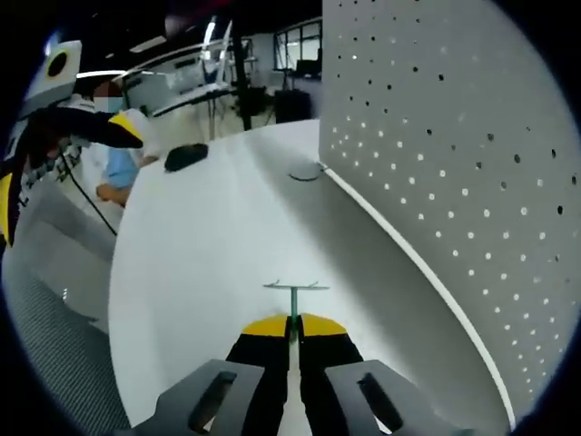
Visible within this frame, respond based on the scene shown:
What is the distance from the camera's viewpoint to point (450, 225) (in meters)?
0.128

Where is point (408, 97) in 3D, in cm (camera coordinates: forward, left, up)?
(11.8, -9.9, 11.0)

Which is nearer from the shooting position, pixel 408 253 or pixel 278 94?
pixel 408 253

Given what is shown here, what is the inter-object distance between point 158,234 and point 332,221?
22.8 cm

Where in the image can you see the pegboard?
(454, 136)

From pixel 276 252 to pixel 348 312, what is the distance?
0.305 feet

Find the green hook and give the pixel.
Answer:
(294, 295)

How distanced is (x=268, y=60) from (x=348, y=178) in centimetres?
546.5

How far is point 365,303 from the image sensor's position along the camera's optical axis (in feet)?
0.510

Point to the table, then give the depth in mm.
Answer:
(200,245), 200 mm

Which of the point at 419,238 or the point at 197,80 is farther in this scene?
the point at 197,80

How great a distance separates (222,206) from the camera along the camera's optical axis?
0.801 feet

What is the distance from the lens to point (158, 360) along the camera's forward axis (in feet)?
0.357

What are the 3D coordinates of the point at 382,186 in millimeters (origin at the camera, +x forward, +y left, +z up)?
(196, -98, 42)

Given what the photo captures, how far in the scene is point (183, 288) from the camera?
16.4 centimetres

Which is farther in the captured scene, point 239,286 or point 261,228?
point 261,228

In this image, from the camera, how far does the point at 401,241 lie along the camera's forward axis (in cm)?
19.6

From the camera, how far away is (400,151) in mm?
154

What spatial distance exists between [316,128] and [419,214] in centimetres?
36.5

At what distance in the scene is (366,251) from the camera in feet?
0.637
